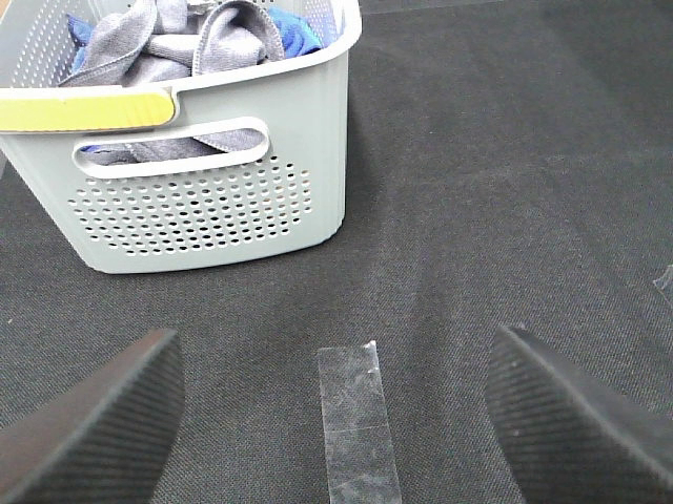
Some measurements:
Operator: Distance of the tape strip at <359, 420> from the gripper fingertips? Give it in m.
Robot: 0.256
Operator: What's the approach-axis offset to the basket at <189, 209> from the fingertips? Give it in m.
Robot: 0.257
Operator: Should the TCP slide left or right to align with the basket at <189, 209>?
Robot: left
